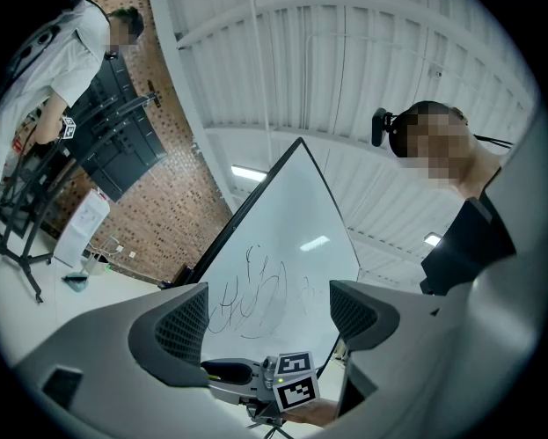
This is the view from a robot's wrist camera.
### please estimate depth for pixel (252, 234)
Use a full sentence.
Along the camera's viewing axis, pixel (252, 234) is 31 cm out.

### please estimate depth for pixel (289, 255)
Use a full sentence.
Along the camera's viewing axis, pixel (289, 255) is 40 cm out.

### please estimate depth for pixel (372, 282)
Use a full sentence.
Along the camera's viewing axis, pixel (372, 282) is 404 cm out.

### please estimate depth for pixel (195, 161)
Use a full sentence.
Along the camera's viewing axis, pixel (195, 161) is 207 cm out.

